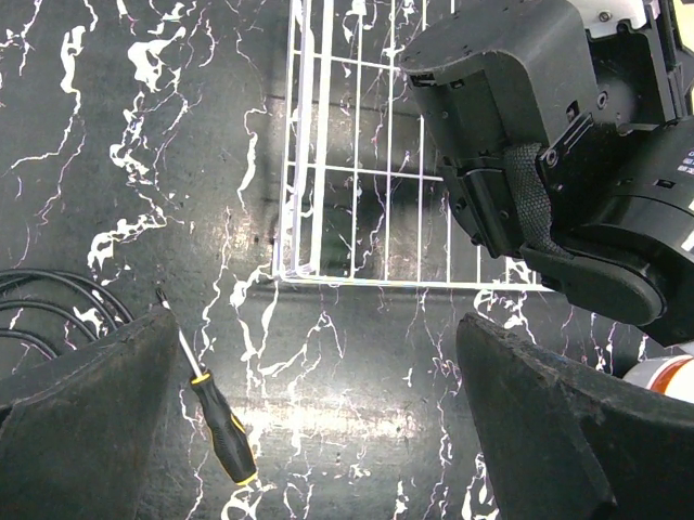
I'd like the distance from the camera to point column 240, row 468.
Somewhere near 33.0 cm.
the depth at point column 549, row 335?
44.8 cm, roughly.
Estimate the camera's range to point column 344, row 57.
Point column 344, row 57 sits about 40.4 cm away.
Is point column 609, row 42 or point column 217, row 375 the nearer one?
That would be point column 609, row 42.
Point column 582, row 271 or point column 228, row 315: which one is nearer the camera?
Looks like point column 582, row 271.
